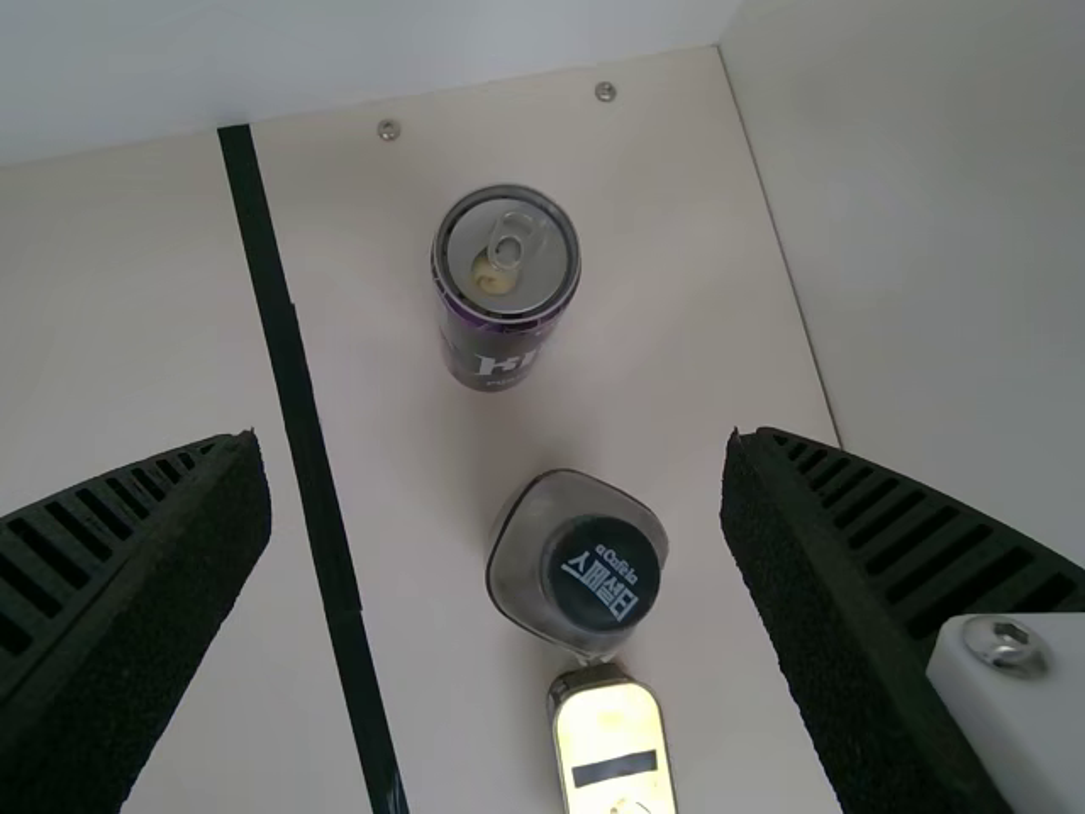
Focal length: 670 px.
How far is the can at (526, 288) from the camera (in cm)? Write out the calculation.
Real size: about 5.1 cm
Edges: (436, 288), (575, 288)
Size in pixels = 575 - 436 = 139 px
Depth = focal length * real size / size in pixels = 670 * 5.1 / 139 = 24.6 cm
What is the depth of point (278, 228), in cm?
38.8
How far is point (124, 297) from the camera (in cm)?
37.2
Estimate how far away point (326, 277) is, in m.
0.388
